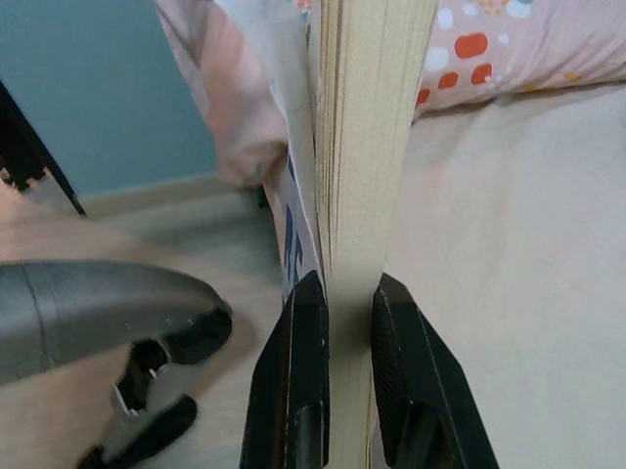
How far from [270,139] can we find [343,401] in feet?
1.109

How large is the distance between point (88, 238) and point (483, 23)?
0.921 m

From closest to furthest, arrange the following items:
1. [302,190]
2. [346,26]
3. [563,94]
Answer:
[346,26], [302,190], [563,94]

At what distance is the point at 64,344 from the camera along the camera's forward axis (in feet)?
1.132

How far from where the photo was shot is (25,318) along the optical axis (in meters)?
0.313

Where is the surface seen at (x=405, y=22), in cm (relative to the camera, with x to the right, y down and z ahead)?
(1.6, -3.6, 7.0)

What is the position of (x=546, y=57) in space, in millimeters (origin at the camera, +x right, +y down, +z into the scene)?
(259, -190, 438)

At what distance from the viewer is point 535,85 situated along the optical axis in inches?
18.15

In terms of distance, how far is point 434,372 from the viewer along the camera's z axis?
2.81 inches

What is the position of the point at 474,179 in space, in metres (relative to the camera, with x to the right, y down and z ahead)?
(0.159, -0.049, 0.389)

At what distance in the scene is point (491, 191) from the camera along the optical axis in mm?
375

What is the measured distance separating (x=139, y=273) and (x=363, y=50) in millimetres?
395

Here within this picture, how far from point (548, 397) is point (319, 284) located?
233mm

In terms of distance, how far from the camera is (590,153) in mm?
402

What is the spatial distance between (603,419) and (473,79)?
1.103 feet

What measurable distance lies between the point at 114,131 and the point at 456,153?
74.8cm

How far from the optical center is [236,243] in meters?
0.936

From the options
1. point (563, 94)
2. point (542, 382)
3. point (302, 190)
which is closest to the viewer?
point (302, 190)

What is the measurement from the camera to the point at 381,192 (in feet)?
0.272

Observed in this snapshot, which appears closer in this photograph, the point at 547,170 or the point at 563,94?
the point at 547,170

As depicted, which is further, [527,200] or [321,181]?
[527,200]

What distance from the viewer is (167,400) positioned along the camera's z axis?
56.5 cm

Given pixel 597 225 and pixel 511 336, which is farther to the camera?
pixel 597 225
